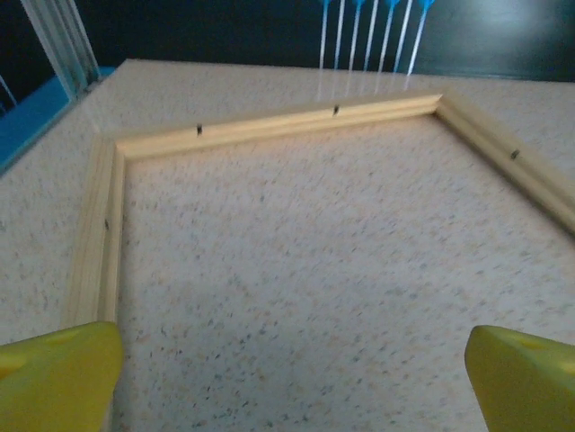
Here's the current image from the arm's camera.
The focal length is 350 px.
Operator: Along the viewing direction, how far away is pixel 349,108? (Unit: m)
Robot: roughly 0.327 meters
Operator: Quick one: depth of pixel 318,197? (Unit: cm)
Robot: roughly 27.5 centimeters
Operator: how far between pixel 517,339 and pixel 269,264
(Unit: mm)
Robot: roughly 164 millimeters
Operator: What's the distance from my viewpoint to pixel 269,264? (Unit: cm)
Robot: roughly 23.0 centimeters
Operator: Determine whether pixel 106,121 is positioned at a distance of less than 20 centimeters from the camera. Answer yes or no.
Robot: no
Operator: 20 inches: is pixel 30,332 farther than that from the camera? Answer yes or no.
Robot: no
